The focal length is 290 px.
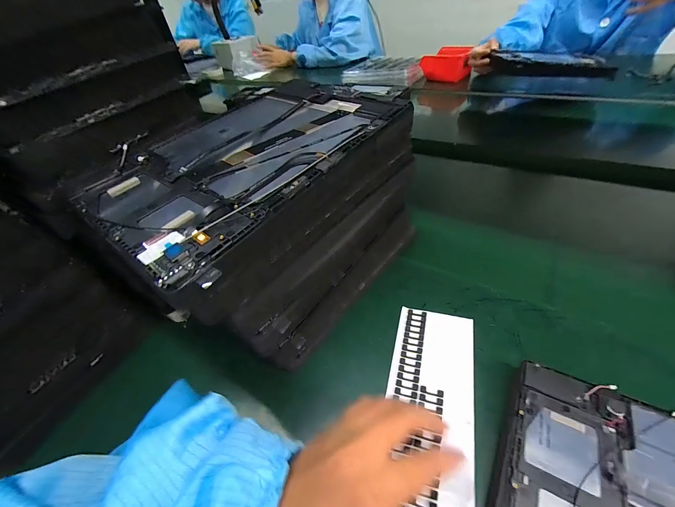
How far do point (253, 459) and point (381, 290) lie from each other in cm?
20.7

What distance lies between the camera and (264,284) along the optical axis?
0.20 meters

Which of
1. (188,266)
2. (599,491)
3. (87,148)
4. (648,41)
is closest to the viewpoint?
(188,266)

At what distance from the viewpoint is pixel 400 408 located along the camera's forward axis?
0.18 meters

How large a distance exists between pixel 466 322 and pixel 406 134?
0.19 metres

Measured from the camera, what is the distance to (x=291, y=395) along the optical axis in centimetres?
26.7

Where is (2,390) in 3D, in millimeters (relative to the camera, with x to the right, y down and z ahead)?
(-267, 109, 228)

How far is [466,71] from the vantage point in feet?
2.67

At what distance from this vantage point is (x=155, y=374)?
33.8 centimetres

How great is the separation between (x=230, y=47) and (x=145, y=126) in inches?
48.76

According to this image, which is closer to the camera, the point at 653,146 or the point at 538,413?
the point at 538,413

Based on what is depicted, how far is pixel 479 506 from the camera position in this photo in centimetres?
19.4

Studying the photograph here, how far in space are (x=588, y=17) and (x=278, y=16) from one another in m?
1.27

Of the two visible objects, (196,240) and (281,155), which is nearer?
(196,240)

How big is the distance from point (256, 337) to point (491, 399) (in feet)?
0.65

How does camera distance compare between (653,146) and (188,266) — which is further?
(653,146)

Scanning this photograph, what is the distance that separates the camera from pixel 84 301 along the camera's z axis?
0.25 meters

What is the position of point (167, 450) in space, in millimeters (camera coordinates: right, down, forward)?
(-100, 116, 168)

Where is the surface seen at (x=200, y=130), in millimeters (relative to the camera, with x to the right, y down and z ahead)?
(-119, -107, 249)

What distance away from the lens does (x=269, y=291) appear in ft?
0.67

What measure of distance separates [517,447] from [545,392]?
0.156 ft

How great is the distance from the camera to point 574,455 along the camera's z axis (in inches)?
7.40

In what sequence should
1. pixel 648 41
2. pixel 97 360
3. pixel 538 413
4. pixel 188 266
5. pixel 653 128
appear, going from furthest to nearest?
pixel 648 41 → pixel 653 128 → pixel 97 360 → pixel 538 413 → pixel 188 266
